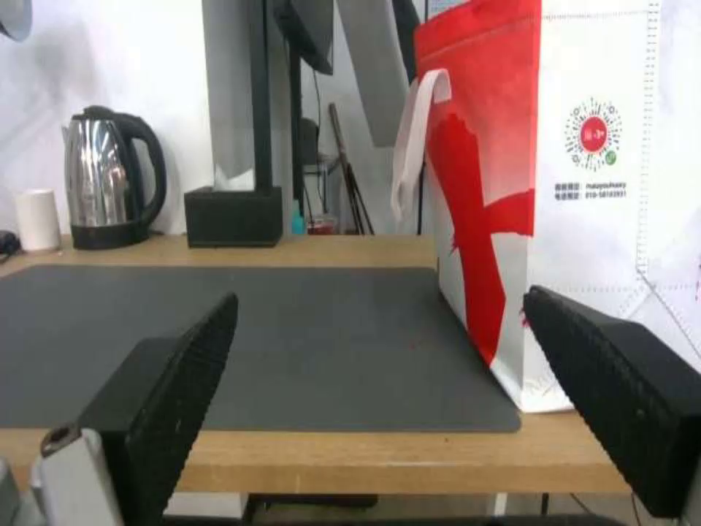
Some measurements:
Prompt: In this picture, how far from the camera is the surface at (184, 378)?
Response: Approximately 0.09 metres.

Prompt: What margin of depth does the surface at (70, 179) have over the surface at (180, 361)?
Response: Approximately 0.69 metres.

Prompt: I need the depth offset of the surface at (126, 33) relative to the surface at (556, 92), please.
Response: Approximately 0.56 metres.

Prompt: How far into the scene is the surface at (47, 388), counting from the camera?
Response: Approximately 0.37 metres.

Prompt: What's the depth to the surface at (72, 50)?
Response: Approximately 0.85 metres.

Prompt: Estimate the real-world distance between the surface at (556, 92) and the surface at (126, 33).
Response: Approximately 0.95 metres.

